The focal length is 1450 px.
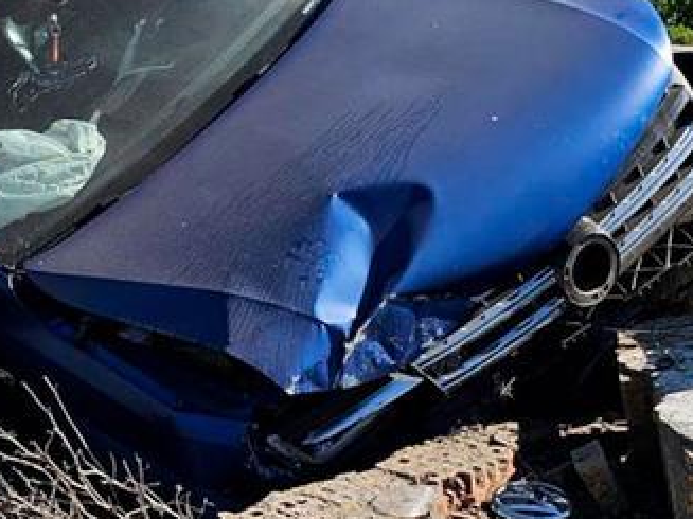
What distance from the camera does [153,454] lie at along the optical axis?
3232 millimetres

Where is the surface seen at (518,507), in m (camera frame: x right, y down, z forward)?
(0.38, 0.55, 3.39)

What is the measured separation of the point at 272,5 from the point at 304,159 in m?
1.05

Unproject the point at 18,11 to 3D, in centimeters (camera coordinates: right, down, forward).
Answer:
(-94, -71, 407)

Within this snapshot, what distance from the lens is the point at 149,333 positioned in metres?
3.22

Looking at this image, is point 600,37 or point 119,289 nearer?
point 119,289

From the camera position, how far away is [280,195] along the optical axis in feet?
11.1

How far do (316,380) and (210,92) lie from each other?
48.4 inches

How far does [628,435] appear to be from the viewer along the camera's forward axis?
11.6 ft

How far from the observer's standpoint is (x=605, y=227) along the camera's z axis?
3549 millimetres

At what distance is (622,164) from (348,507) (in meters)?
1.13

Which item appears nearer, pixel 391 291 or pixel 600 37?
pixel 391 291

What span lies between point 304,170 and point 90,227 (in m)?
0.54

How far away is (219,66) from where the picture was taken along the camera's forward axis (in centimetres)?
408

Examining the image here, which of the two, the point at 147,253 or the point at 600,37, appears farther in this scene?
the point at 600,37

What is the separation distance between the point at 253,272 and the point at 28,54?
4.06 ft

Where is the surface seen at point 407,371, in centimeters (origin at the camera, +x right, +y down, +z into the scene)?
(13, 24, 318)

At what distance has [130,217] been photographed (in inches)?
137

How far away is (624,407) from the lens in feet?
11.7

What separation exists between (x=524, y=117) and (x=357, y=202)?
1.87 ft

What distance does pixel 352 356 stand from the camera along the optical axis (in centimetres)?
309
